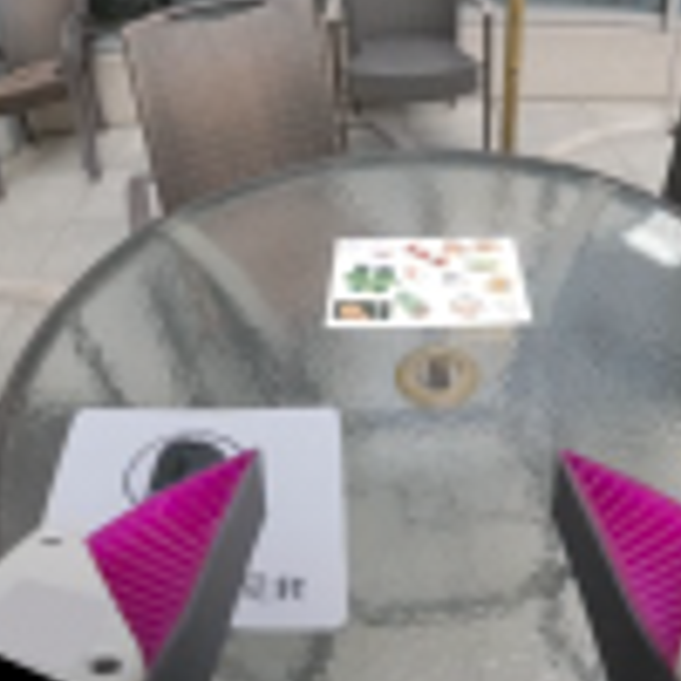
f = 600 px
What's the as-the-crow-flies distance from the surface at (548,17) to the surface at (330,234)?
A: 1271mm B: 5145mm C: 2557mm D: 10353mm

C

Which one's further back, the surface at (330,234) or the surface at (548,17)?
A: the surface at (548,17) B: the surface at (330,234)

A

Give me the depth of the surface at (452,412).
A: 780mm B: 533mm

B

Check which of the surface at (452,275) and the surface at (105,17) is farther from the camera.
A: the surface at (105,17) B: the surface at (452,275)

A

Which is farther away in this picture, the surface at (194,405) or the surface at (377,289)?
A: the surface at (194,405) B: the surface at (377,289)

B

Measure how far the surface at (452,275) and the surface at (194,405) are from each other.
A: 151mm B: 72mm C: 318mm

C

